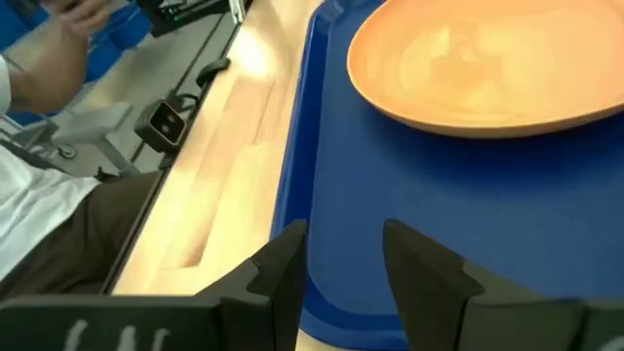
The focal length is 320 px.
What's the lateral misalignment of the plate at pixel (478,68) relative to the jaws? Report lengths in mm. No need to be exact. right 119
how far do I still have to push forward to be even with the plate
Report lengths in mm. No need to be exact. 167
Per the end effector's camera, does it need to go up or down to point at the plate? up
